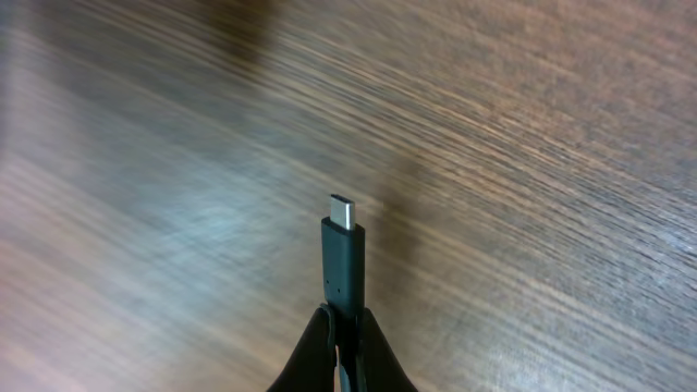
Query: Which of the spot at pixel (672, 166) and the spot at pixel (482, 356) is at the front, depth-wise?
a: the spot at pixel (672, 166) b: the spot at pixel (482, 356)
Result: a: the spot at pixel (672, 166)
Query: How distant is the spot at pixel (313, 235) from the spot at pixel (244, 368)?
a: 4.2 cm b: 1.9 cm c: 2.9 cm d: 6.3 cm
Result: d: 6.3 cm
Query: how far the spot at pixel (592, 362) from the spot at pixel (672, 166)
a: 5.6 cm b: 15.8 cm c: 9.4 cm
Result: a: 5.6 cm
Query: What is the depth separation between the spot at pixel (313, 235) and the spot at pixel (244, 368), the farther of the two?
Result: 2.2 cm
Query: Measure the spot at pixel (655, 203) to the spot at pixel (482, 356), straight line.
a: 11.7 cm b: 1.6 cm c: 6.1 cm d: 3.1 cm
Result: c: 6.1 cm
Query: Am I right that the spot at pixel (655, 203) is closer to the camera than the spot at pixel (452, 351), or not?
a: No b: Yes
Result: b: Yes
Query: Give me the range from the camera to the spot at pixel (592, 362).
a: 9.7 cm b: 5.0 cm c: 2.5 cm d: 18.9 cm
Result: a: 9.7 cm
